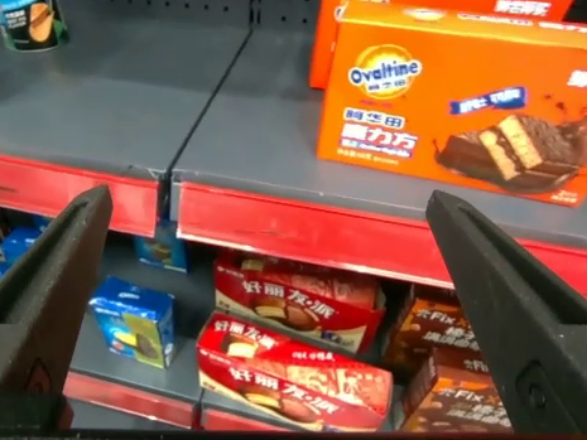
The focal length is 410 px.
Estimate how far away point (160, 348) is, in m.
0.598
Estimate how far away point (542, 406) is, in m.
0.075
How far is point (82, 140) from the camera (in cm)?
32.8
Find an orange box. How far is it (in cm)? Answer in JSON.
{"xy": [465, 90], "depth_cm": 24.7}
